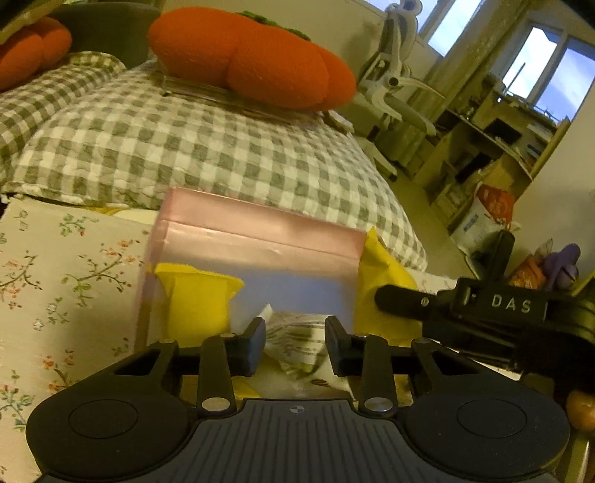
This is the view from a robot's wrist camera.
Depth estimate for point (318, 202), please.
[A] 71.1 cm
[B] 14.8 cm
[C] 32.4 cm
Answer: C
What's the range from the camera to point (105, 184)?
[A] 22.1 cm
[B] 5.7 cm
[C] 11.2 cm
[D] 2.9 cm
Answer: A
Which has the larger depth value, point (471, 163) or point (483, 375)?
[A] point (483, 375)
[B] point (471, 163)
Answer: B
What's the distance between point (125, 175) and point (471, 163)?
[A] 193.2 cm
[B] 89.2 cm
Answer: A
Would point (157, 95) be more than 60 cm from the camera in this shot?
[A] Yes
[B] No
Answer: B
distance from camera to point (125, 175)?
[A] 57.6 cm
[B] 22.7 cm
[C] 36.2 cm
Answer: B
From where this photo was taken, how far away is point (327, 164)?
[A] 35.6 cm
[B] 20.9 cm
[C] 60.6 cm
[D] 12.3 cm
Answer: A
